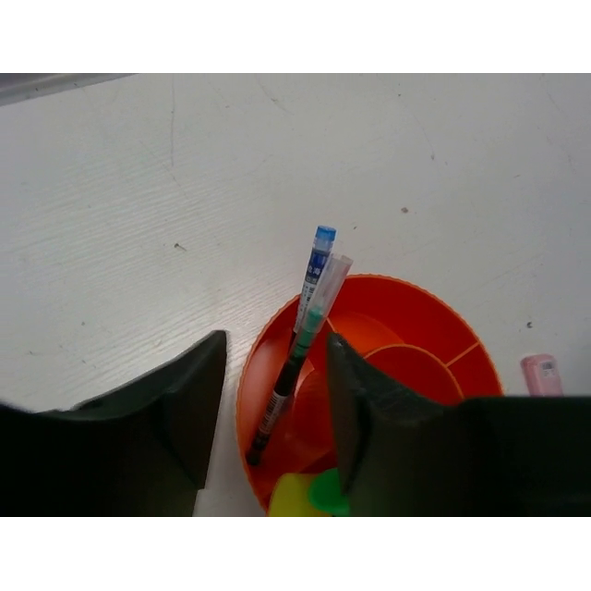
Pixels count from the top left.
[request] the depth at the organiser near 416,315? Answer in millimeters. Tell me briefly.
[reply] 224 mm or so.
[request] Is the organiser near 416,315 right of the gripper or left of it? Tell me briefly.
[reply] Hmm, right.
